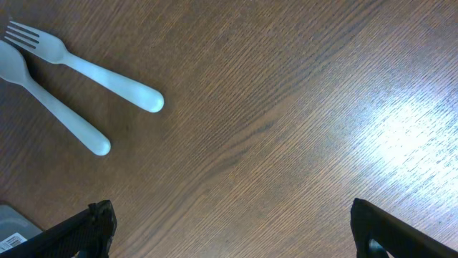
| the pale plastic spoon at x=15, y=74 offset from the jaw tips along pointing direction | 15.7 cm. |
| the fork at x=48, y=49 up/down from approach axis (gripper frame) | Up: 4.8 cm. |
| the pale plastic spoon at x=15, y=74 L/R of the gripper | Left. |
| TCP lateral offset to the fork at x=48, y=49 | Left: 17.5 cm. |
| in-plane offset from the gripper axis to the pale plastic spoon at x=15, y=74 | Left: 21.2 cm / up: 2.4 cm. |
